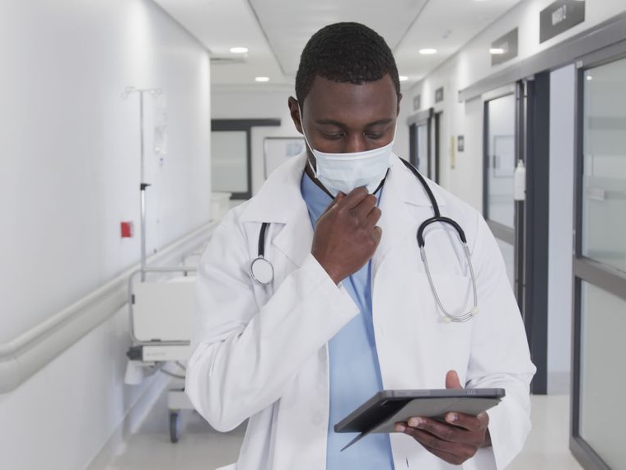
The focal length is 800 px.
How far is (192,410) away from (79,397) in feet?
4.22

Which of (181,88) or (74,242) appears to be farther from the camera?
(181,88)

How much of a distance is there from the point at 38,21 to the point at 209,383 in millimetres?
2525

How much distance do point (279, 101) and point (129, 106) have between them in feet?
29.5

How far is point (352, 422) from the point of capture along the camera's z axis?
1.18 metres

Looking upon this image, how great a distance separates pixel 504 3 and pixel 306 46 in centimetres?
482

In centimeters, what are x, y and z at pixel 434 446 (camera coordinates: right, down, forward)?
(19, 33, 126)

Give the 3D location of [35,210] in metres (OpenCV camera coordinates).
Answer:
(-1.12, -0.10, 3.26)

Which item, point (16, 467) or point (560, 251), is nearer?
point (16, 467)

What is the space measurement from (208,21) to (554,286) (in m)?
3.41

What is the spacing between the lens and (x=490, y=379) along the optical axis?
1.34 meters

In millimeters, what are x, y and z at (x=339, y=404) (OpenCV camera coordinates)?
(44, 278, 1316)

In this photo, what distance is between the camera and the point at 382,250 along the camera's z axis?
53.5 inches

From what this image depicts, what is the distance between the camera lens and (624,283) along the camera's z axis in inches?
137

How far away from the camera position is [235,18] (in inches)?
252

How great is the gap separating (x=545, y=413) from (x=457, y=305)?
408cm

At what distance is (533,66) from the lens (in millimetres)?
5080

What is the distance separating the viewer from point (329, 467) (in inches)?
51.5

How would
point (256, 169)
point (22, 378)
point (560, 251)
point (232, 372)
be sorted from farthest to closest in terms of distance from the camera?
point (256, 169) → point (560, 251) → point (22, 378) → point (232, 372)

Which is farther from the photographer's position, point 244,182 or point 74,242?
point 244,182

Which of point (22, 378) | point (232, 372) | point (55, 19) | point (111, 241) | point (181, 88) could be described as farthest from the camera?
point (181, 88)

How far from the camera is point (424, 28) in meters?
7.02

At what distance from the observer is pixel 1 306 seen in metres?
2.93
